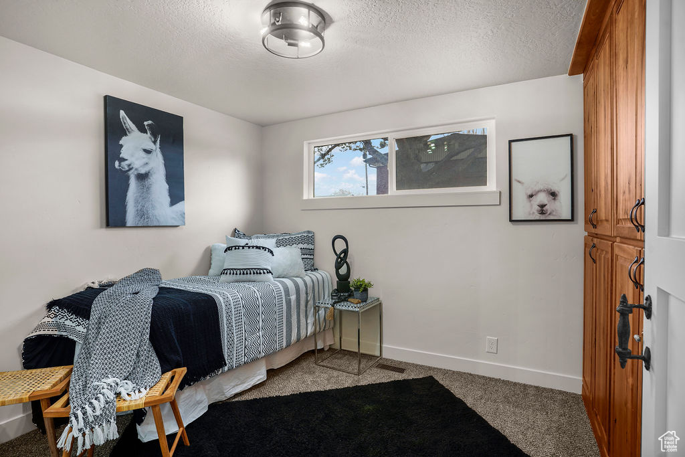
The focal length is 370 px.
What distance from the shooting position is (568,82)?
2611 mm

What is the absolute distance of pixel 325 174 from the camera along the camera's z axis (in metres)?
3.79

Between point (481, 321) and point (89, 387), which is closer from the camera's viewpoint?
point (89, 387)

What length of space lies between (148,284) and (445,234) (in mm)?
2279

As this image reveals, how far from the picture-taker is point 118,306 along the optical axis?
1.96 meters

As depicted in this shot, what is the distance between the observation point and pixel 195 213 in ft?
10.9

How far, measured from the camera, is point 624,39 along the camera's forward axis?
4.50ft

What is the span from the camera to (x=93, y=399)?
1.69 m

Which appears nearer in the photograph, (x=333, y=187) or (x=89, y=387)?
(x=89, y=387)

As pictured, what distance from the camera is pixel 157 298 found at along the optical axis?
7.46ft

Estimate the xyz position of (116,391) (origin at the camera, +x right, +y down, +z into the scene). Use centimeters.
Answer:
(-107, 77, 174)

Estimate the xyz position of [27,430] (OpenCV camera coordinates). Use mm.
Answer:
(-1864, 1194, 2162)

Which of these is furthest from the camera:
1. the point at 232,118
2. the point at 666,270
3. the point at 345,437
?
the point at 232,118

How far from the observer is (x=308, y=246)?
3.61 metres

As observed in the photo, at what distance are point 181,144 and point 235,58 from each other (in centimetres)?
111

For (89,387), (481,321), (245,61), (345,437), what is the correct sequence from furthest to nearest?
1. (481,321)
2. (245,61)
3. (345,437)
4. (89,387)

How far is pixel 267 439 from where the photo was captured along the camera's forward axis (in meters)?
2.02

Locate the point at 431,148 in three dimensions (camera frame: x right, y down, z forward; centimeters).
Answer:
(78, -71, 323)

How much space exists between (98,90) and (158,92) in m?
0.49

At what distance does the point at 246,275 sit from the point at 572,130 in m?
2.64

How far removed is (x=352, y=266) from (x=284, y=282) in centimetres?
75

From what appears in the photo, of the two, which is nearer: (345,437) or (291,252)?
(345,437)

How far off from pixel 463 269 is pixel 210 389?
2.08m
